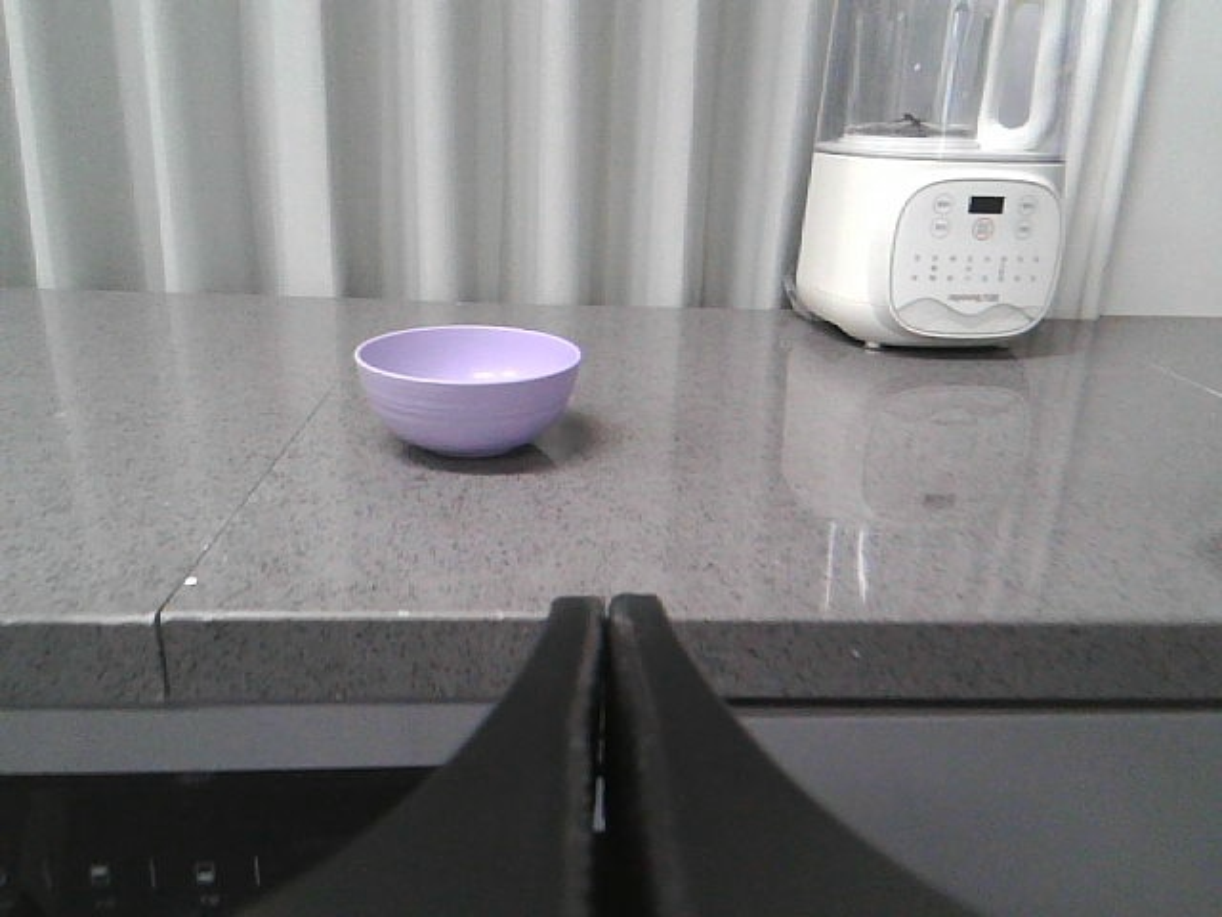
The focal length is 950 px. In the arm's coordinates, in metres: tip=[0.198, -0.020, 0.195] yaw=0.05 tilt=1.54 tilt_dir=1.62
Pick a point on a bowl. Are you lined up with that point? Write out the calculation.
Bowl: pixel (455, 390)
Going straight down, the gripper lands: below the image
Error right in the image ≈ -0.073 m
Error up in the image ≈ 0.378 m
Image right, in the arm's axes = (cos(yaw), sin(yaw)) = (cos(0.05), sin(0.05)) = (0.999, 0.050)
Image up, in the arm's axes = (-sin(yaw), cos(yaw)) = (-0.050, 0.999)
Move = error right × image right + error up × image up = -0.073 × (0.999, 0.050) + 0.378 × (-0.050, 0.999) = (-0.092, 0.374) m
New position = tip + move = (0.198, -0.020) + (-0.092, 0.374) = (0.106, 0.354) m
Distance to move = √((-0.092)² + 0.374²) = 0.385 m
Lined up (within 0.02 m)? 0.385 ≥ 0.02, so no
